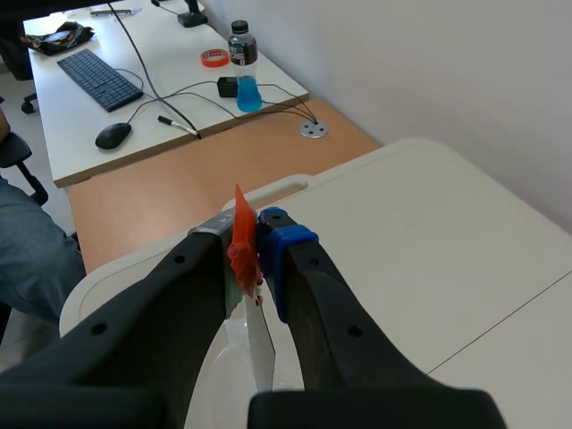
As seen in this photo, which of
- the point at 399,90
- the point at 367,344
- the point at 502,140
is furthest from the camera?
the point at 399,90

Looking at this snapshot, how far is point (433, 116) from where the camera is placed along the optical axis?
2.211 ft

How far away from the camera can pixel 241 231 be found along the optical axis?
0.368 ft

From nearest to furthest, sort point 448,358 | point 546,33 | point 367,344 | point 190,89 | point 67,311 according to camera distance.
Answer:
point 367,344 → point 448,358 → point 67,311 → point 546,33 → point 190,89

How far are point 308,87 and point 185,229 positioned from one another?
58.2cm

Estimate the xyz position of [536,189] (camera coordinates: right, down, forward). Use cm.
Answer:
(39.2, -3.6, 55.1)

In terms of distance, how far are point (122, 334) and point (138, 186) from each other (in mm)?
797

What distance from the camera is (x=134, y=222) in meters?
0.723

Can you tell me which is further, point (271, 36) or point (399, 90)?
point (271, 36)

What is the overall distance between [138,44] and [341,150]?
90.0 centimetres

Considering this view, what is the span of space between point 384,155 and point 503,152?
0.231 m

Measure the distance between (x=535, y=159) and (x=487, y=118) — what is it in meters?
0.100

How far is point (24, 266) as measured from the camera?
35.71 inches

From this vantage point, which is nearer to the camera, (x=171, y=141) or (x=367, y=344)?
(x=367, y=344)

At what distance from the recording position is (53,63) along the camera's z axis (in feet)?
3.856

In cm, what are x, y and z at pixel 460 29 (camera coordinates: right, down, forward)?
(27.0, -29.2, 54.9)

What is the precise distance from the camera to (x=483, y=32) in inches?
20.50

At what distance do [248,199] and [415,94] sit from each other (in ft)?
1.438

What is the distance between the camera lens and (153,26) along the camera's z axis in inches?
52.78

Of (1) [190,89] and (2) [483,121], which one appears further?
(1) [190,89]

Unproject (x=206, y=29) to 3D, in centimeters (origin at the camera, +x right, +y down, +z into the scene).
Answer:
(-31.9, -69.5, 131.2)

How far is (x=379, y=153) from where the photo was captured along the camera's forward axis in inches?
19.94

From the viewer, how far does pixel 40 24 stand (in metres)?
1.345
